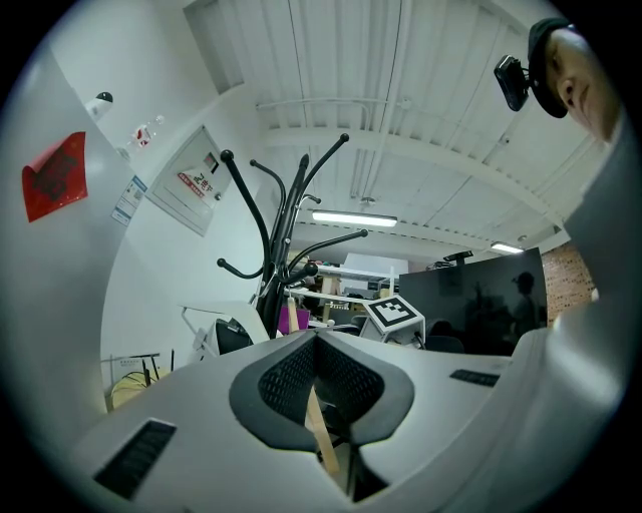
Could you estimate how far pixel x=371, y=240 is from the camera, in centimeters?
315.0 cm
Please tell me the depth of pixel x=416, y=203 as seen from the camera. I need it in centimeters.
211.9 cm
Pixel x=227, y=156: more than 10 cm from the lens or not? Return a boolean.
True
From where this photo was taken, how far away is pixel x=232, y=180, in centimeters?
109.6 cm
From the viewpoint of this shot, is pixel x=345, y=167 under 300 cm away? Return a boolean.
True
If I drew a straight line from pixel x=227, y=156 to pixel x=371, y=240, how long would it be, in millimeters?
3235 mm
